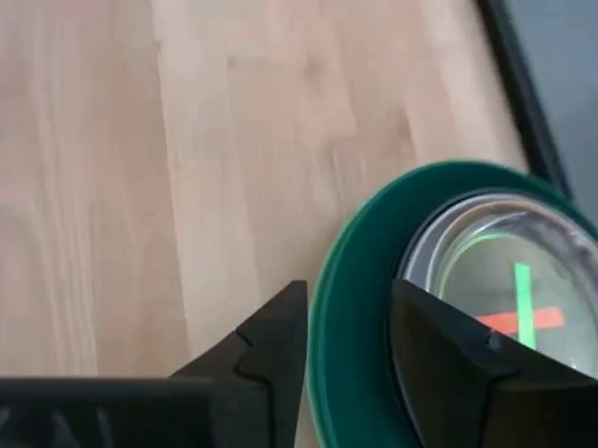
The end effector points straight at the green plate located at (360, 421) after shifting 14 mm to the right and 99 mm down.
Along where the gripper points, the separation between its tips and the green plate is 50 mm.
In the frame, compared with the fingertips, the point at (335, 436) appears lower.
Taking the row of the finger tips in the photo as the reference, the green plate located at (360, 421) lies below it.
